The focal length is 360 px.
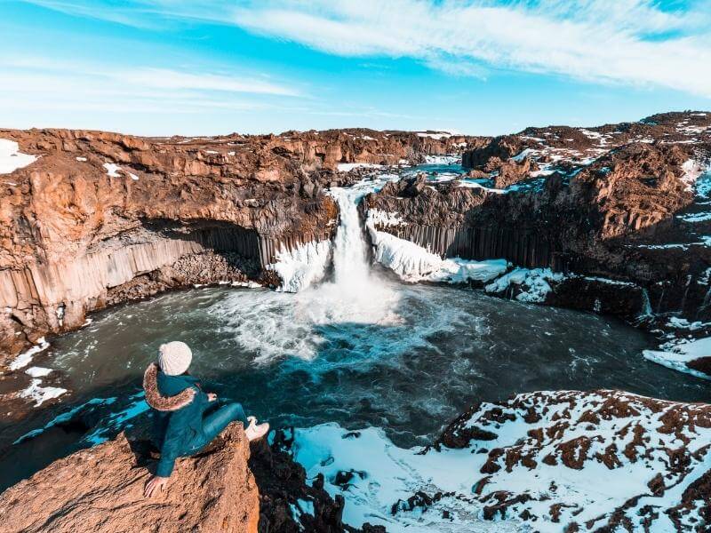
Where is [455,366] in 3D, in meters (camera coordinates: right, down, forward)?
(4.94, 4.94, 18.00)

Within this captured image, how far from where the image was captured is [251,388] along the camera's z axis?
1678 centimetres

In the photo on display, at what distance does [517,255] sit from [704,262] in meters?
9.88

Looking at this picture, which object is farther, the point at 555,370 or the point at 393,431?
the point at 555,370

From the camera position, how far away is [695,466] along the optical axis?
734 cm

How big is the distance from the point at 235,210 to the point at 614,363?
2488 cm

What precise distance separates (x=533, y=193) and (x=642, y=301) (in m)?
9.96

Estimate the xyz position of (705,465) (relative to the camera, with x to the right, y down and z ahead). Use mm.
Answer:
(6975, 3979, 7262)

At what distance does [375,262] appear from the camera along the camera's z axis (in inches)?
1129

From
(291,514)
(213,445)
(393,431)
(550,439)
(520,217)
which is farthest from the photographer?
(520,217)

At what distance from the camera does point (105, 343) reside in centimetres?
2034

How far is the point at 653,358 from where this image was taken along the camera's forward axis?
1820 cm

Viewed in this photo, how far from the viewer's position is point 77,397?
16.2 meters

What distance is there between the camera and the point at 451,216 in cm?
2852

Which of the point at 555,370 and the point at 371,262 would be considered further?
the point at 371,262

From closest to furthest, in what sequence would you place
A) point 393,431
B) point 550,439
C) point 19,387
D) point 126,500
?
point 126,500 < point 550,439 < point 393,431 < point 19,387

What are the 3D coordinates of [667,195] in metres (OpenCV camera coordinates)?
(20.40, -4.61, 23.78)

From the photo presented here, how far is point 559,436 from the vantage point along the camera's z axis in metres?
9.05

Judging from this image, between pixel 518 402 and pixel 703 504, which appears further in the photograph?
pixel 518 402

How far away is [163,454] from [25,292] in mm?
22355

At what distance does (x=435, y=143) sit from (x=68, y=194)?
5934cm

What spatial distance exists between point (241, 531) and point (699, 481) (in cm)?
845

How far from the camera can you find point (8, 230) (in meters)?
18.6
